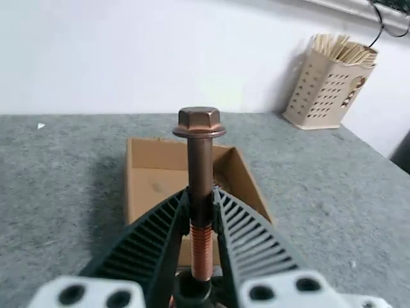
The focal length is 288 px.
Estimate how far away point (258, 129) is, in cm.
58.7
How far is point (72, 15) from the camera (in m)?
0.38
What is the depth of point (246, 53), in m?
0.55
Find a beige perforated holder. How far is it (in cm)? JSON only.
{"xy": [324, 90], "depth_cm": 60.8}
